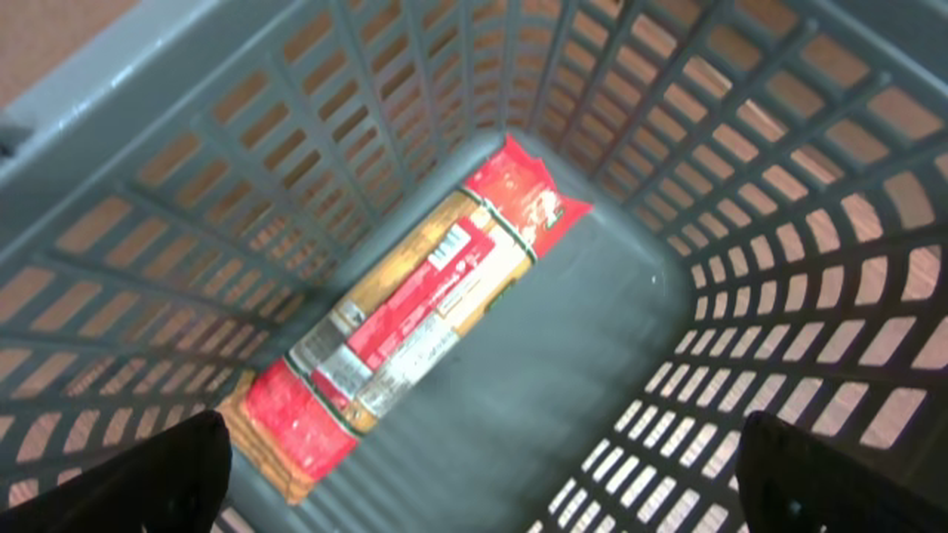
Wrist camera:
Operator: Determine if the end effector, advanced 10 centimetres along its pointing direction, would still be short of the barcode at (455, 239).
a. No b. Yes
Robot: b.
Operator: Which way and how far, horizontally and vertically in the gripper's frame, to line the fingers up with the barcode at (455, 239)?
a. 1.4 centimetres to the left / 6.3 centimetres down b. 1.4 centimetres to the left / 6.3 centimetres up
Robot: a.
